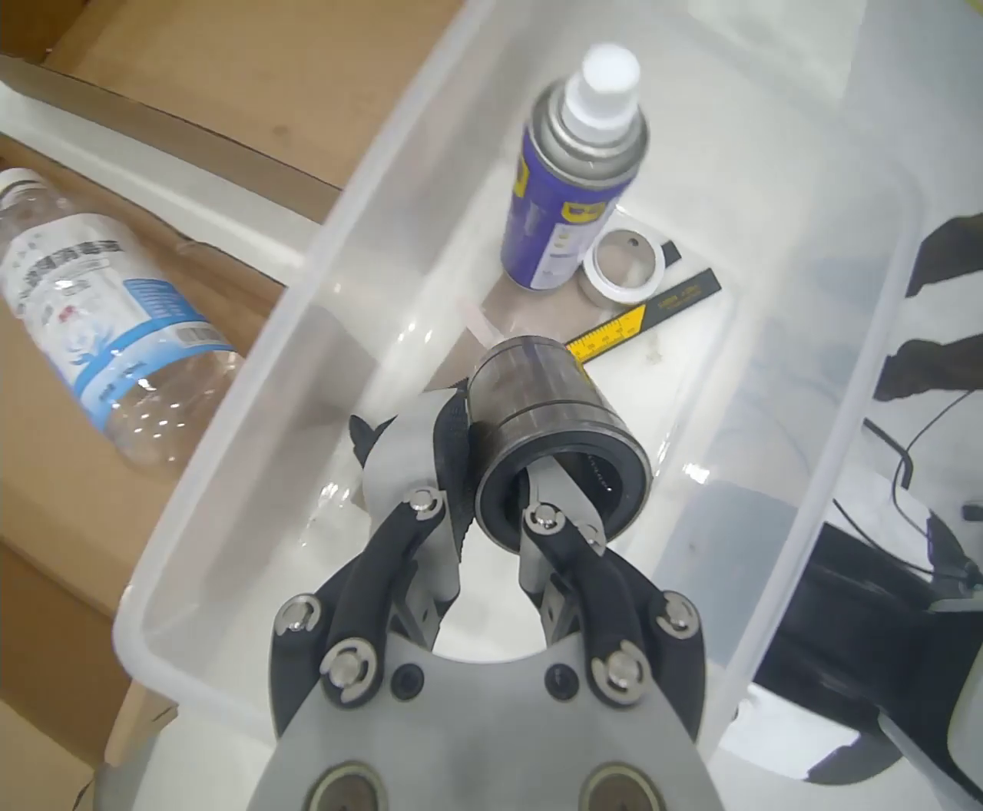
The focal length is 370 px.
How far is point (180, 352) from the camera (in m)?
0.146
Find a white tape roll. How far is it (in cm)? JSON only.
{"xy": [623, 265], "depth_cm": 21.6}
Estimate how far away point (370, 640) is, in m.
0.065
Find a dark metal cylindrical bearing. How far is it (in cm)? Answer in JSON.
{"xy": [538, 429], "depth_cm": 10.3}
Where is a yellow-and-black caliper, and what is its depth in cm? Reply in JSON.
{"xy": [646, 316], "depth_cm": 21.5}
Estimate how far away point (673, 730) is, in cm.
5.2
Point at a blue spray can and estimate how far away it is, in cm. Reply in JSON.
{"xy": [567, 198], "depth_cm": 13.0}
